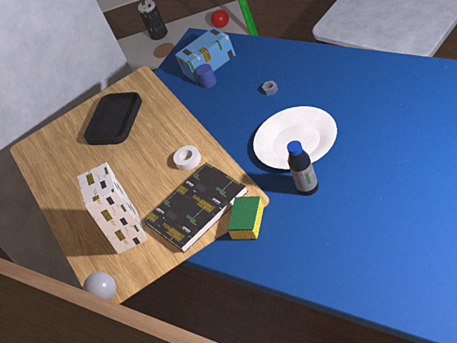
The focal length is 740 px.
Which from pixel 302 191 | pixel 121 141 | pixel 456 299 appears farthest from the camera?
pixel 121 141

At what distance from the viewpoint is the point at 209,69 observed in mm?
1854

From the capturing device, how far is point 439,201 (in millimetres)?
1443

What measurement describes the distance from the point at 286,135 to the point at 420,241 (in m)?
0.427

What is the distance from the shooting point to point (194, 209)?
159.2cm

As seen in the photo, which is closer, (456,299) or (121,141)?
(456,299)

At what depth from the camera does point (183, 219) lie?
1584 mm

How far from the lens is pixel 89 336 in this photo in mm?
1027

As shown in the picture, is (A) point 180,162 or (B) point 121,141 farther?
(B) point 121,141

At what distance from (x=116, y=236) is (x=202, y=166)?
0.256 m

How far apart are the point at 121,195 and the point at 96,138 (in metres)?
0.396

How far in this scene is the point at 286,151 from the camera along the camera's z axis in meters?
1.650

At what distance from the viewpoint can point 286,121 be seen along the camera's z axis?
1.705 metres

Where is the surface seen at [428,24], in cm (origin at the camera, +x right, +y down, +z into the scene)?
(63.8, -46.9, 236.0)

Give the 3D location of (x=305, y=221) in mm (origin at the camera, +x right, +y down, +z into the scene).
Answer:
(157, 103, 1508)

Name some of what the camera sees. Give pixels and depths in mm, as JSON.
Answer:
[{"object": "nut", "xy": [270, 88], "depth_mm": 1787}, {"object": "plate", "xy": [291, 128], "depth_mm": 1693}]

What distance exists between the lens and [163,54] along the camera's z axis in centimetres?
292.1

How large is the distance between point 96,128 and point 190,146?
30.9cm
